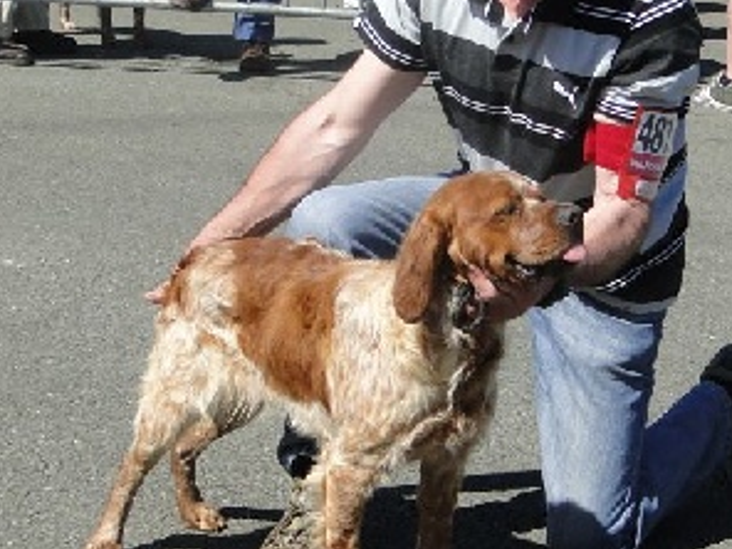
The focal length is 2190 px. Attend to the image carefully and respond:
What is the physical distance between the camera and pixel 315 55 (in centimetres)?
1161

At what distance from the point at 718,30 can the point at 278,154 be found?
8.49 m

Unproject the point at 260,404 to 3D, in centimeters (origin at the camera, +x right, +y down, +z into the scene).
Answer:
(-23, 28, 473)

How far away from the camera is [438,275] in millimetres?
4150

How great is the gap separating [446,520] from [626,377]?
22.1 inches

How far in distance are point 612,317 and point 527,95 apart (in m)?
0.55

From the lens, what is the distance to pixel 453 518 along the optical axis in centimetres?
484

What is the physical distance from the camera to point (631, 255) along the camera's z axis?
457 cm

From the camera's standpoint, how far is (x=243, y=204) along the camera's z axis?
4909 mm

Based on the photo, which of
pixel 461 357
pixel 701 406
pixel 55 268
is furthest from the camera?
pixel 55 268

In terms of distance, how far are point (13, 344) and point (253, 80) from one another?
4517 mm

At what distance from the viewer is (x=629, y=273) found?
15.7 ft

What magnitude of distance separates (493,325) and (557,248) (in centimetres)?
30

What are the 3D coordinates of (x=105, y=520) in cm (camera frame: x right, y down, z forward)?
(-57, 54, 486)

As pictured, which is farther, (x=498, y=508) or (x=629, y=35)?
(x=498, y=508)

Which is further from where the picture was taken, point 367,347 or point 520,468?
point 520,468

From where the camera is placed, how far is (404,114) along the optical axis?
388 inches

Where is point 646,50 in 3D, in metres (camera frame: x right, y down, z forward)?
(0.58, -0.47, 4.55)

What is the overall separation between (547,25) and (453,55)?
25 centimetres

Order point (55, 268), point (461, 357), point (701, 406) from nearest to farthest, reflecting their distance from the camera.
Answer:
point (461, 357), point (701, 406), point (55, 268)

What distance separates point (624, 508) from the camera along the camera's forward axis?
4.87 m

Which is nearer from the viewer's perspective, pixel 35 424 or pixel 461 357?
pixel 461 357

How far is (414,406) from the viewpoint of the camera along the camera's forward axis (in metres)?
4.32
